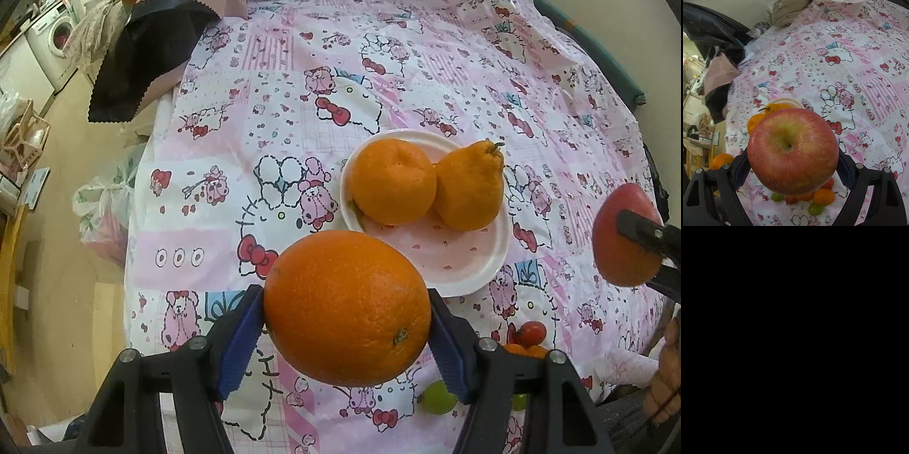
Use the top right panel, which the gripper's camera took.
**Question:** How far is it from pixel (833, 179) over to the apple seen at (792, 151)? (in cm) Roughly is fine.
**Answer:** 18

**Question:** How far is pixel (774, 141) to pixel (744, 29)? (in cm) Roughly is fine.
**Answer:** 146

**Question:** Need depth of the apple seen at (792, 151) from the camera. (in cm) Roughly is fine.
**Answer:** 7

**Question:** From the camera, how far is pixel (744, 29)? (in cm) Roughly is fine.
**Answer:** 90

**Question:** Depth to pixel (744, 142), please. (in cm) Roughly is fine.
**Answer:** 36

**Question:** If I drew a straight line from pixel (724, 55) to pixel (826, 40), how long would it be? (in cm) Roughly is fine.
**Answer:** 67

